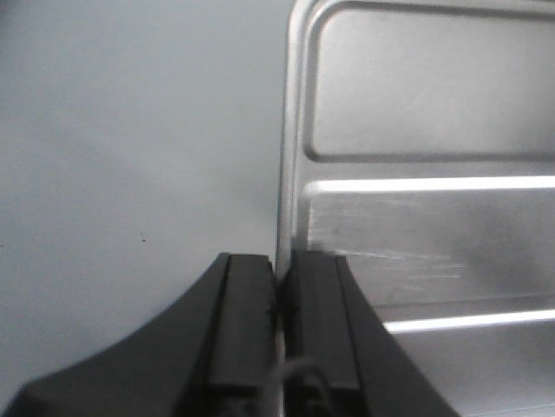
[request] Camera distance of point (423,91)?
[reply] I'd estimate 13.2 cm.
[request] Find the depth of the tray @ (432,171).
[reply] Looks like 13.7 cm.
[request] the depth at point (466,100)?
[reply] Close to 13.4 cm.
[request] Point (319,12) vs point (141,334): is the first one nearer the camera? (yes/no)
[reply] no
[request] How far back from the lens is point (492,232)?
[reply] Roughly 14.4 cm.
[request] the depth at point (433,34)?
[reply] Its depth is about 12.6 cm.
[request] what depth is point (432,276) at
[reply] It's 14.4 cm away.
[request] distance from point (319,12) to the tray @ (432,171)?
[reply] About 5.6 cm.
